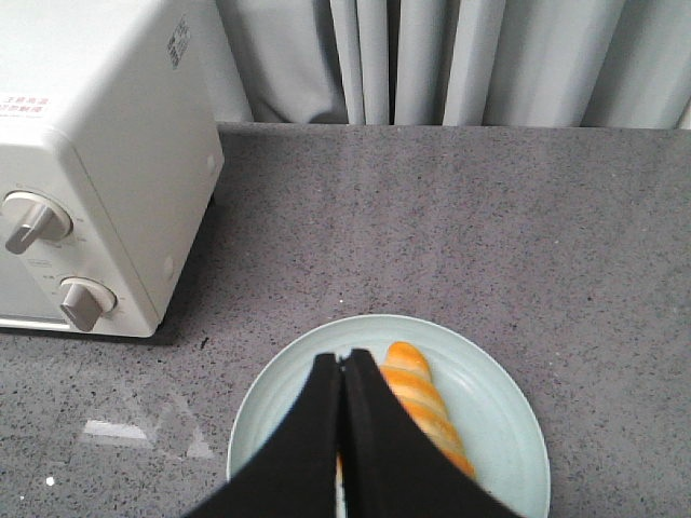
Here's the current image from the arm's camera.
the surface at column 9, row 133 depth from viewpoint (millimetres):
259
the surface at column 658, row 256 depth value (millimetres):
462
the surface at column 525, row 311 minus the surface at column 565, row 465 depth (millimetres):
79
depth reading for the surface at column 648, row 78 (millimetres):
556
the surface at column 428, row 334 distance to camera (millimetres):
392
